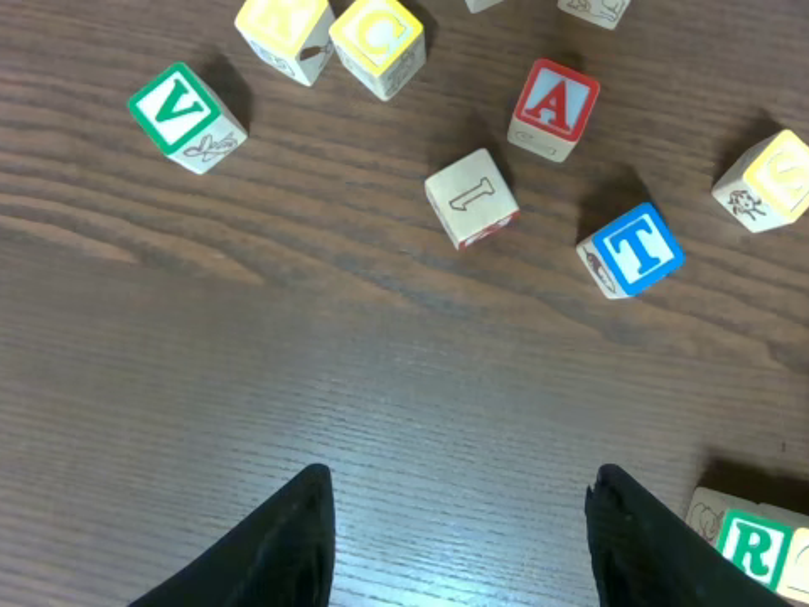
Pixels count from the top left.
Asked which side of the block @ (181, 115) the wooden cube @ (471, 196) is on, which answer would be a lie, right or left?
left

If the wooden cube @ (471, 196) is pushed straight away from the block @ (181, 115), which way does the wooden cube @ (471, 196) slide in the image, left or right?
right

